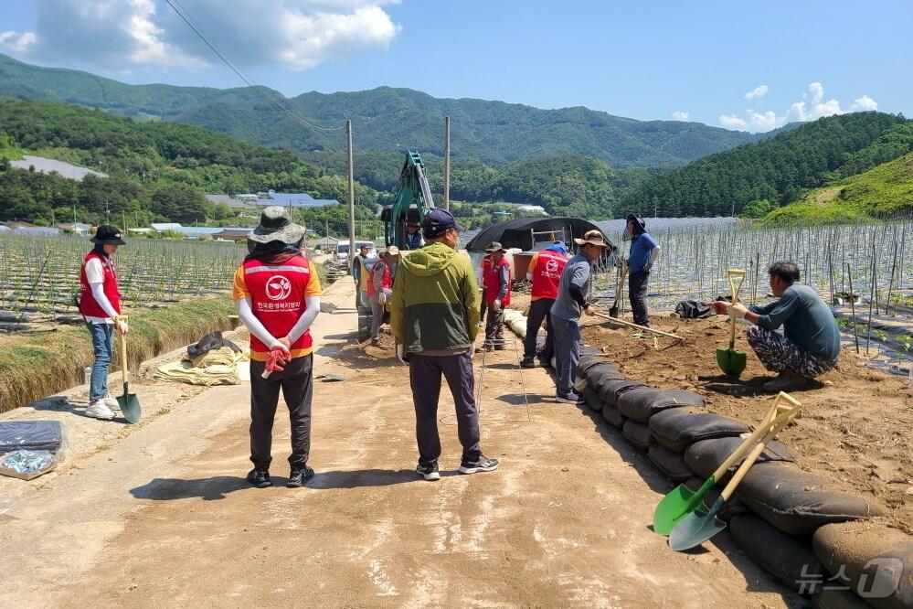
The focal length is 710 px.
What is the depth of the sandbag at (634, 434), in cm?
491.4
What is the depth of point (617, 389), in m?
5.500
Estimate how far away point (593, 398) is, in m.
6.062
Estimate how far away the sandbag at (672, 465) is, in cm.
433.2
